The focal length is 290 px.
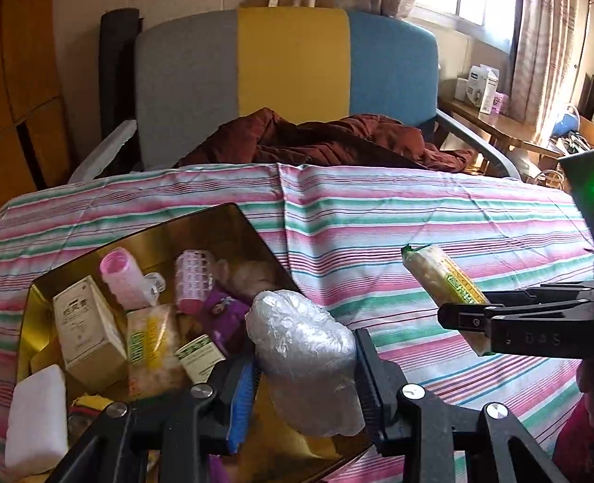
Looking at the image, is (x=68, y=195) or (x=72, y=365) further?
(x=68, y=195)

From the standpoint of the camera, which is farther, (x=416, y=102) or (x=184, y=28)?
(x=416, y=102)

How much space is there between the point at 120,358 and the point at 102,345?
0.077ft

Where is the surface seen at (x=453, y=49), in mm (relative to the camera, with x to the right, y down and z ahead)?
(768, -985, 1061)

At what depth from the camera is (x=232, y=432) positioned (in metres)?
0.064

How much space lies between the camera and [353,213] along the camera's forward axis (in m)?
0.400

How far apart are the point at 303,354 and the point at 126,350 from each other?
20.8 centimetres

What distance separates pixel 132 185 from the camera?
459 millimetres

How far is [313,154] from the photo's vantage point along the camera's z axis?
1.876ft

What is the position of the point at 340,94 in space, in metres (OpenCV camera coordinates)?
(0.144, -0.511, 0.904)

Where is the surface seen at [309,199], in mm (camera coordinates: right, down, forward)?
(18, -63, 431)

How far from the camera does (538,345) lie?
3.76 inches

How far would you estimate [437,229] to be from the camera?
38.9cm

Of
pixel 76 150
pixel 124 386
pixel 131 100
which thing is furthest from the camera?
pixel 76 150

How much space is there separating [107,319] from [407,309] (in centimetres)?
29.4

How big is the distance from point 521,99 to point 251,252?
1.709 meters

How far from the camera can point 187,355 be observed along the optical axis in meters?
0.198

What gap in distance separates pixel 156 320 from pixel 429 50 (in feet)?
3.957

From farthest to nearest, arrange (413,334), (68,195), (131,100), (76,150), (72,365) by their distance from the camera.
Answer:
1. (76,150)
2. (131,100)
3. (68,195)
4. (413,334)
5. (72,365)

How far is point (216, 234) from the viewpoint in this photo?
327mm

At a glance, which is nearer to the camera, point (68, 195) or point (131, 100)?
point (68, 195)

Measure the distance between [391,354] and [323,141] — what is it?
19.38 inches

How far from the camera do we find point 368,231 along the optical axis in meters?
0.369
